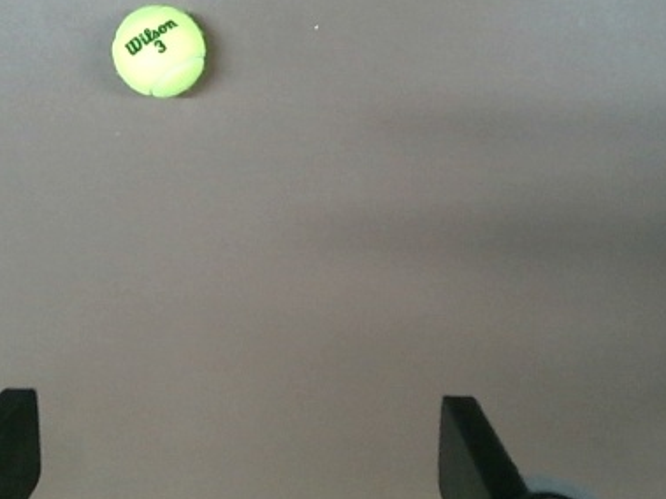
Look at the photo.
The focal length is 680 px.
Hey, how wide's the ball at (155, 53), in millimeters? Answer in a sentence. The ball at (155, 53) has a width of 69 millimeters.
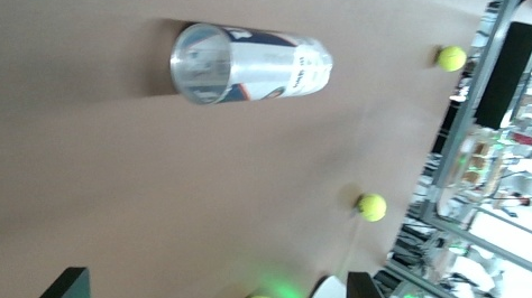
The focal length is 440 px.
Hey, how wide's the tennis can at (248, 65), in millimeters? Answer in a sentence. The tennis can at (248, 65) has a width of 68 millimeters.
